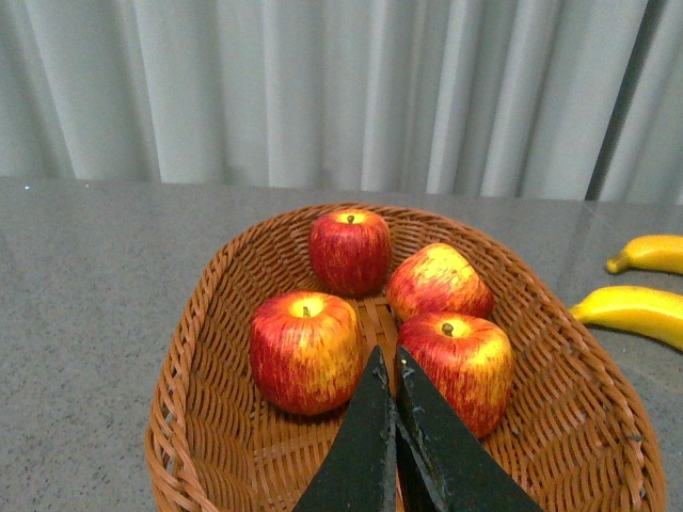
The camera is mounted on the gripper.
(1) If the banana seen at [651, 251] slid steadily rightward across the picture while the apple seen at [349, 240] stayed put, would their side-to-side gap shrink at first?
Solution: no
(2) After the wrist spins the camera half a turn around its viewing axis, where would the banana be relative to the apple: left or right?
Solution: left
